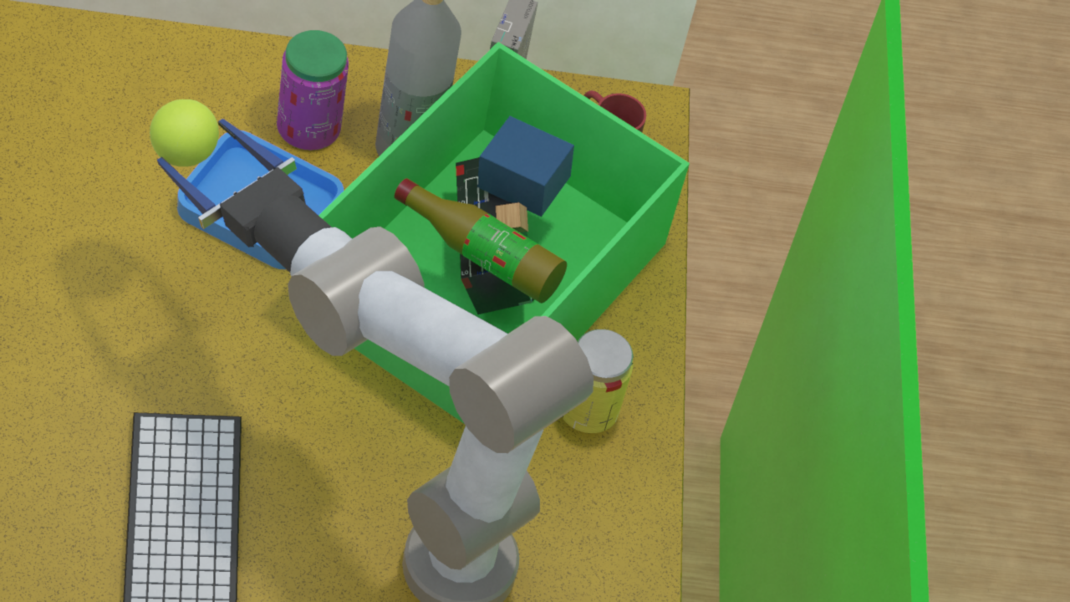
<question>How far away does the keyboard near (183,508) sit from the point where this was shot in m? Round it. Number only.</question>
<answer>3.0</answer>
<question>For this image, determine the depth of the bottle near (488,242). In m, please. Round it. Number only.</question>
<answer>3.1</answer>
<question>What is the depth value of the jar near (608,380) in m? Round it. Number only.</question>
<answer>3.1</answer>
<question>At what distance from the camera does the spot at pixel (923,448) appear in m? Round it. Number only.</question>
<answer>4.3</answer>
